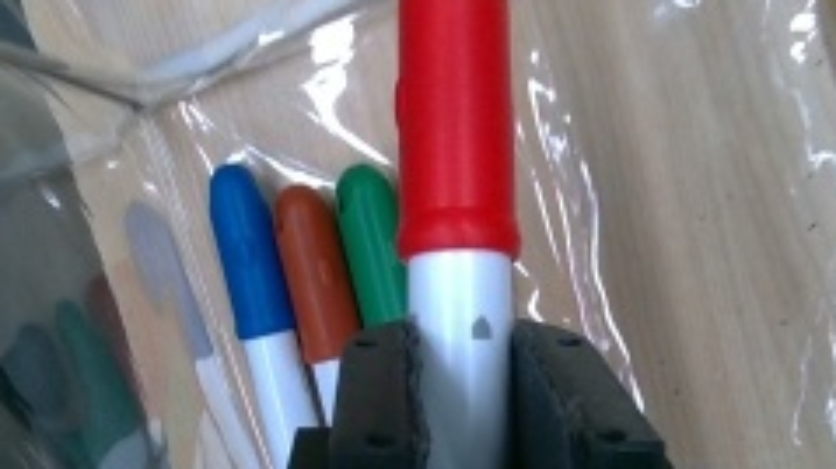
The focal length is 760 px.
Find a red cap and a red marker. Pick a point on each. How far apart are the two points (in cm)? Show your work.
Red cap: at (452, 92), depth ≈ 11.3 cm
Red marker: at (456, 218), depth ≈ 10.8 cm
Offset in the image plane ≈ 1.9 cm
Depth offset = 11.3 − 10.8 = 0.5 cm
Total distance = √(offset in the image plane² + depth offset²) = √(1.9² + 0.5²) = 2.0 cm
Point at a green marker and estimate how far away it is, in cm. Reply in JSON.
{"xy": [365, 194], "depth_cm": 19.4}
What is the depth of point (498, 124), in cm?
11.6
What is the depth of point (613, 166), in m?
0.20
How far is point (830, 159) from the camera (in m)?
0.19
